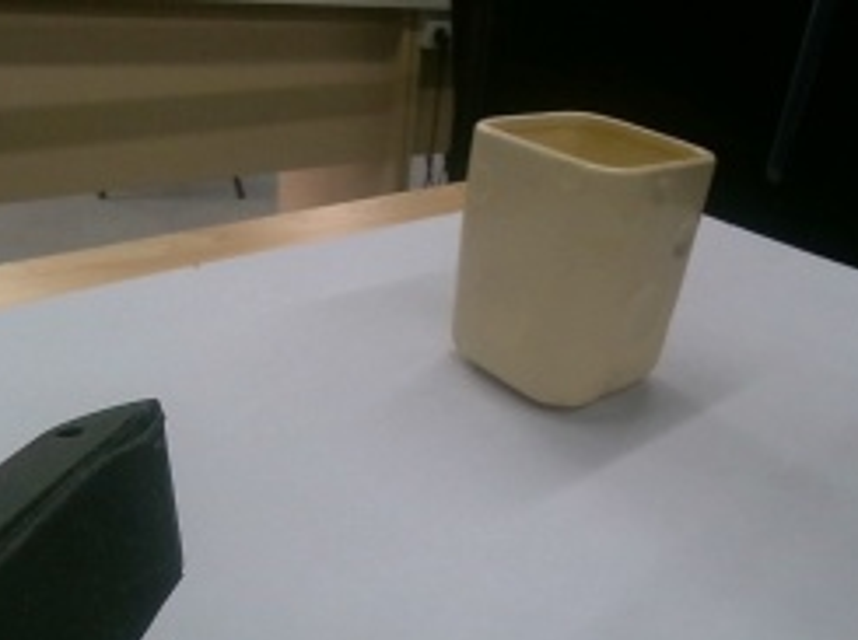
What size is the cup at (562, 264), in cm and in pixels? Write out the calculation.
Physical size ≈ 13.9 cm
Edge pixels: (528, 396), (603, 115)
Size in the image = √((603 - 528)² + (396 - 115)²) = 291 px
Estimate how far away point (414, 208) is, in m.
0.621
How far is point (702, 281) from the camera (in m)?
0.502
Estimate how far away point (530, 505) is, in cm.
28.9
